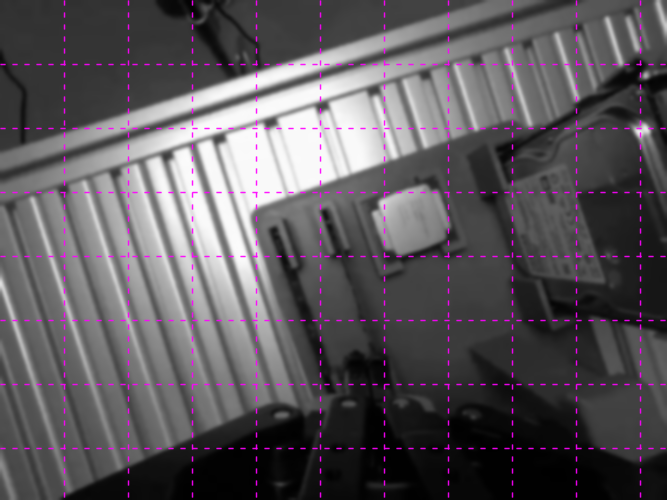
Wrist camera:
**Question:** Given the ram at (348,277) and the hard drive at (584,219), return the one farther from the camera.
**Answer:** ram

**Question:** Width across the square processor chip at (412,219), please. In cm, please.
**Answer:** 4.4

